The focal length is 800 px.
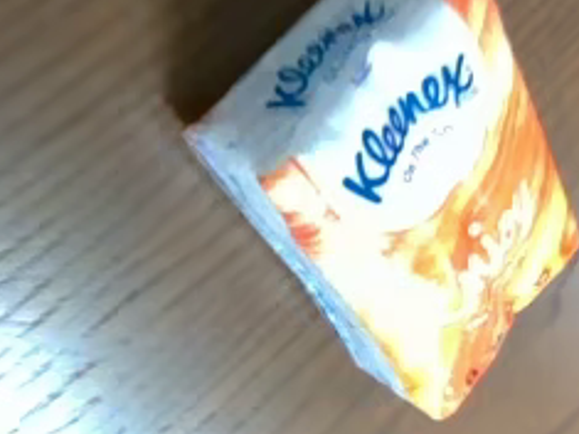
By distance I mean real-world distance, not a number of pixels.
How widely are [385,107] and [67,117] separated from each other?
49mm

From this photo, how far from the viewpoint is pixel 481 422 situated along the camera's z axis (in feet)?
0.74

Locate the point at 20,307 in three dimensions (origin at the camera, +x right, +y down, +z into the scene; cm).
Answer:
(-4.4, 1.4, 13.1)

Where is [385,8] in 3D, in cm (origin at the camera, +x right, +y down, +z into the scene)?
(1.4, -3.1, 11.8)

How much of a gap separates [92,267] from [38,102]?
3.1cm

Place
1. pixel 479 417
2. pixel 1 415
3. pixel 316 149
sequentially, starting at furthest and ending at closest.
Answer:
1. pixel 479 417
2. pixel 1 415
3. pixel 316 149

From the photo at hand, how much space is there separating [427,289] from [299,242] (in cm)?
2.5

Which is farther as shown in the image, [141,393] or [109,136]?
[141,393]

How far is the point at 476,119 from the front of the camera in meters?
0.12

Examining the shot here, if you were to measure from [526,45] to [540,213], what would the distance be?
0.05 metres

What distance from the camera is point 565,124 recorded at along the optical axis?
0.647 feet

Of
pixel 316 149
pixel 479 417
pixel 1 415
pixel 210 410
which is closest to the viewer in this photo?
pixel 316 149

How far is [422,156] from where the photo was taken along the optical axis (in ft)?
0.38

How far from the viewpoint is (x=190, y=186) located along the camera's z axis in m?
0.14

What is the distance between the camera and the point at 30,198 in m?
0.12

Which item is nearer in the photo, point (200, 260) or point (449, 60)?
point (449, 60)

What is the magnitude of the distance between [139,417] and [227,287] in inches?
1.17

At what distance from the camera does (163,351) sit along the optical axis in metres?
0.15

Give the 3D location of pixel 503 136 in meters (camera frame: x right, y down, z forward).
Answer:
(0.034, -0.013, 0.127)

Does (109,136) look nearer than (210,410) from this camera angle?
Yes

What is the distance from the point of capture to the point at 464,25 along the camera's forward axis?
0.378ft

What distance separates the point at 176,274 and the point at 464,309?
5.1 cm

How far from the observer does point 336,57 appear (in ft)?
0.38
